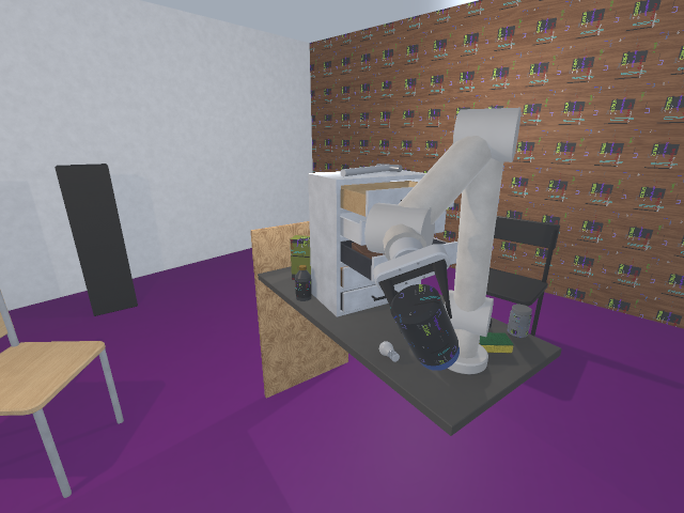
Need to know the nearer one: the hammer at (371, 169) or the sponge at (496, 342).
=> The sponge.
Tell me the distance from the viewpoint to the jar at (519, 321). Report lengths in m.
=> 1.13 metres.
distance from camera to the point at (500, 337)? Report lengths in m.
=> 1.10 metres.
distance from camera to the point at (399, 192)? Report lengths in m.
=> 1.06 metres.
Let me check the distance from the hammer at (371, 169) to the jar at (519, 321). Report lengths in m.
=> 0.73 metres.
Hey, which is nearer the camera, the point at (417, 308) or the point at (336, 422)?
=> The point at (417, 308).
Give the 3D distance separating the point at (500, 337) and the point at (417, 308). Report lengths in m.
=> 0.76 metres.
Is it the point at (229, 422) or the point at (328, 345) that's farther from the camera?
=> The point at (328, 345).
